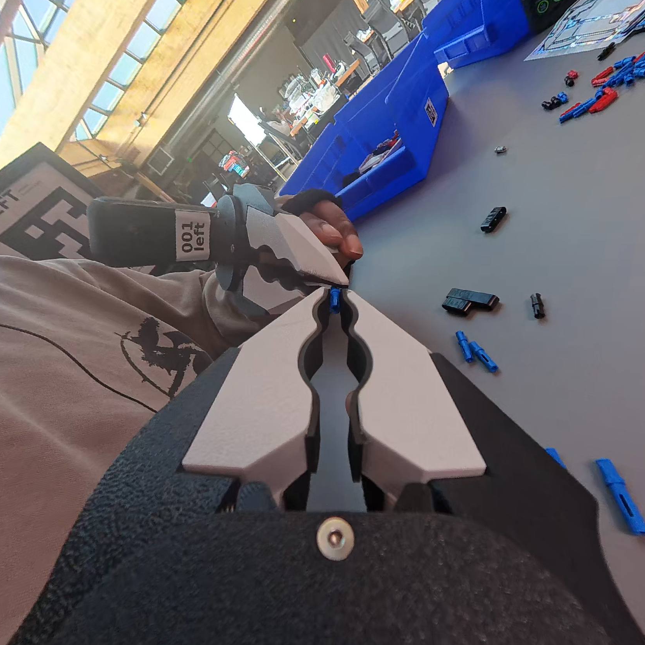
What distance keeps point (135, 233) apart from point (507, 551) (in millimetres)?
253

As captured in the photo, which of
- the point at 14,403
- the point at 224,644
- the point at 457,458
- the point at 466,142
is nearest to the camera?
the point at 224,644

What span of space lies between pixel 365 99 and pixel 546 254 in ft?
1.78

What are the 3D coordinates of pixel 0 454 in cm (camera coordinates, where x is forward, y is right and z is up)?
(19.7, -18.9, -7.8)

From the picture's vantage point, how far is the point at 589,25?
317 millimetres

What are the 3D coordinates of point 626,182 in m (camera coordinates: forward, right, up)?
(0.183, 0.189, 0.087)

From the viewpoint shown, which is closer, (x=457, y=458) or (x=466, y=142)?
(x=457, y=458)

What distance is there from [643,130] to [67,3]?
6.97 m

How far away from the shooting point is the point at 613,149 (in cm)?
20.5

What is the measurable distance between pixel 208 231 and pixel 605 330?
27.2 centimetres

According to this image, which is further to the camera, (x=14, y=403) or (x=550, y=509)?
(x=14, y=403)

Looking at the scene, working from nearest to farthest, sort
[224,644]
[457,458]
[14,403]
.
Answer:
[224,644], [457,458], [14,403]

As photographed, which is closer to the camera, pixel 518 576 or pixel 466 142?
pixel 518 576

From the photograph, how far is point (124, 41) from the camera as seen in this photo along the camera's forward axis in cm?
412.7

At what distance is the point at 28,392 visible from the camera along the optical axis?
0.24 meters

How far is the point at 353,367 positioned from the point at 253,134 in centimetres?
498.4

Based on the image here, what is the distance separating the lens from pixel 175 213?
0.780 feet

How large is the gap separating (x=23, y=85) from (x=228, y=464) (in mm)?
7124

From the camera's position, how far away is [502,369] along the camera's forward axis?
0.17m

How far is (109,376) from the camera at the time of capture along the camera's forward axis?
0.28 meters

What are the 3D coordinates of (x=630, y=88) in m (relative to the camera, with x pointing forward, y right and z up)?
(0.228, 0.239, 0.181)

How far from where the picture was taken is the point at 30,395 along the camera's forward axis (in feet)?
0.77

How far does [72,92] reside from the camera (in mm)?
4270
